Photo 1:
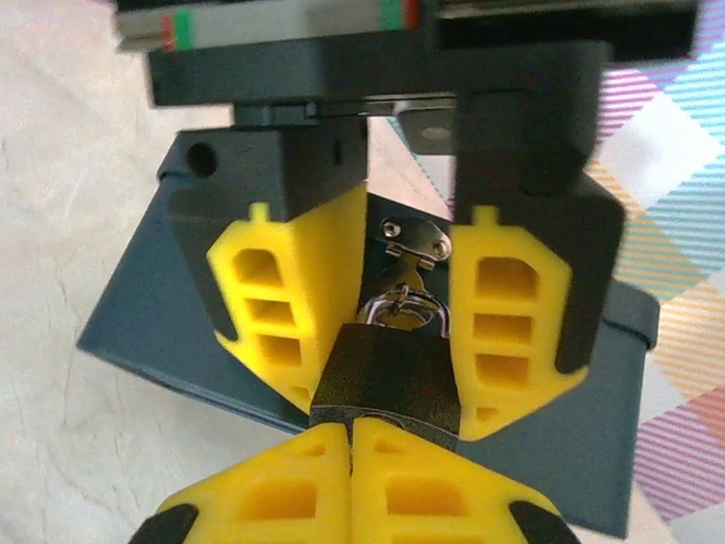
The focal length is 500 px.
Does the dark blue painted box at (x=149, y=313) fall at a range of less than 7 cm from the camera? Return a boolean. false
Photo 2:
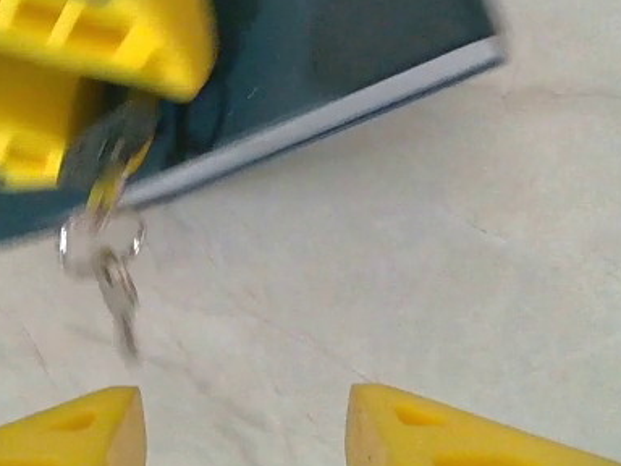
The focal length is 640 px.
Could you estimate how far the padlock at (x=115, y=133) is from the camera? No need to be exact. approximately 13 cm
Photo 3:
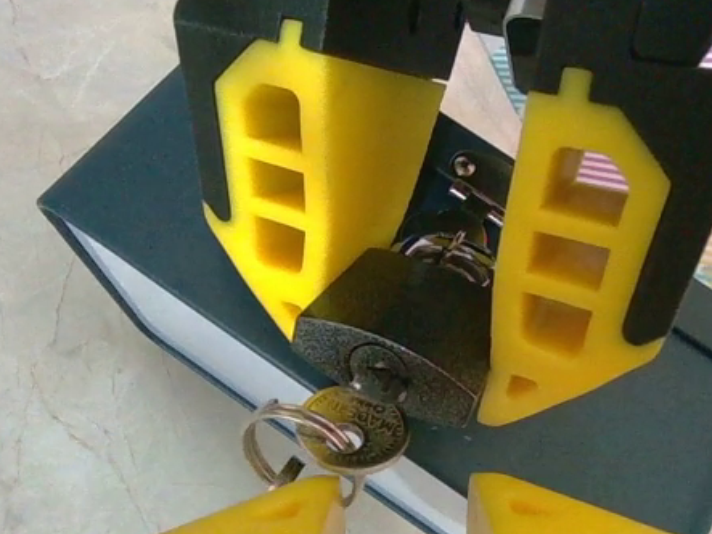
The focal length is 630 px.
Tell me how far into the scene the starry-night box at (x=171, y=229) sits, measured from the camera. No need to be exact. approximately 15 cm
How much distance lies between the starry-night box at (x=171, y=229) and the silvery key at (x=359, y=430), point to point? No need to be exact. approximately 7 cm
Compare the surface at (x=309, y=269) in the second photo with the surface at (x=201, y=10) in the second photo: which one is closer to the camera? the surface at (x=201, y=10) in the second photo
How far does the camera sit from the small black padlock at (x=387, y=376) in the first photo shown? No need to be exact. approximately 10 cm
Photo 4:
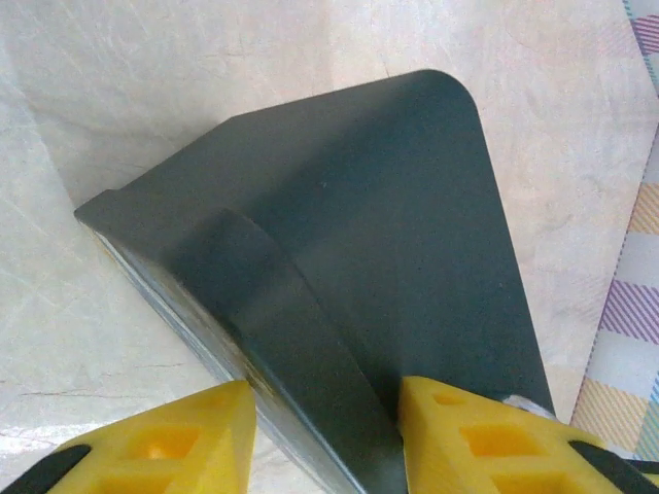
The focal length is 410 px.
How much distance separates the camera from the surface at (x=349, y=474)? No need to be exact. approximately 8 cm
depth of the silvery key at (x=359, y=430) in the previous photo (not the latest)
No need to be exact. approximately 11 cm
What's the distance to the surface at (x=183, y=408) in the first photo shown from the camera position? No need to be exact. approximately 27 cm
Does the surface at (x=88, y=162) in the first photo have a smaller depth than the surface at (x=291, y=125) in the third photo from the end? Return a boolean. false
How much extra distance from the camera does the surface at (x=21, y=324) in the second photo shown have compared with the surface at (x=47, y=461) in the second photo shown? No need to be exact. approximately 22 cm
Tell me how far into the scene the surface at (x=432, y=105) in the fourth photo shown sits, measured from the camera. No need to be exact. approximately 9 cm
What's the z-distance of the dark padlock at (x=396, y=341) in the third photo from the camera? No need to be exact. approximately 10 cm
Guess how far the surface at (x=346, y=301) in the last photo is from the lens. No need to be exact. approximately 8 cm
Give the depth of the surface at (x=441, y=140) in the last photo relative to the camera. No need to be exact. approximately 9 cm
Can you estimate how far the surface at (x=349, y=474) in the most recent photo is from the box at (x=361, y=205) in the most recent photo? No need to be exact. approximately 5 cm
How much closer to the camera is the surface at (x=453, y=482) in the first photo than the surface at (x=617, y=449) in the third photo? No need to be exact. 6 cm
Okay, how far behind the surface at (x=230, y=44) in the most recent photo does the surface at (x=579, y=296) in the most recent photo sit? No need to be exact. approximately 37 cm
